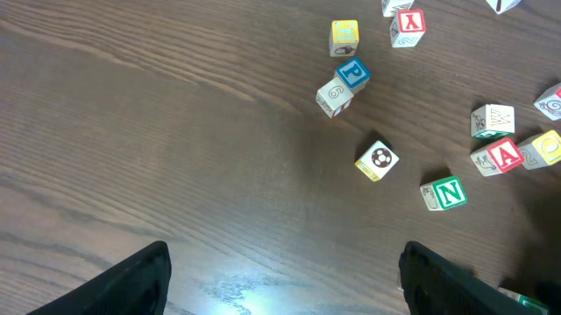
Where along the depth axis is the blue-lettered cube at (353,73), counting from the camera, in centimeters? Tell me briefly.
The distance from the camera to the blue-lettered cube at (353,73) is 32.3 centimeters.
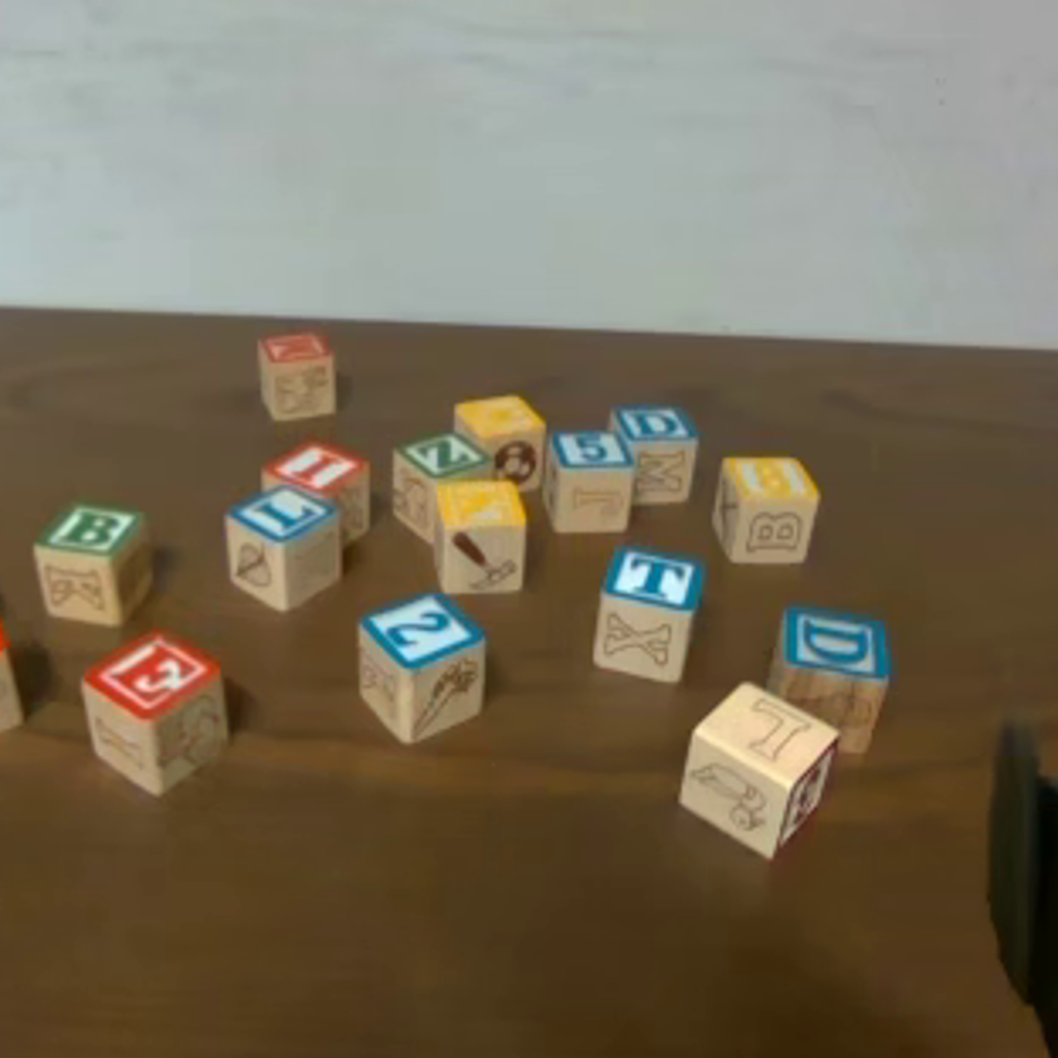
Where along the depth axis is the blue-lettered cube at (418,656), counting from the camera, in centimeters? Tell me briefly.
The distance from the camera to the blue-lettered cube at (418,656) is 32.7 centimeters.
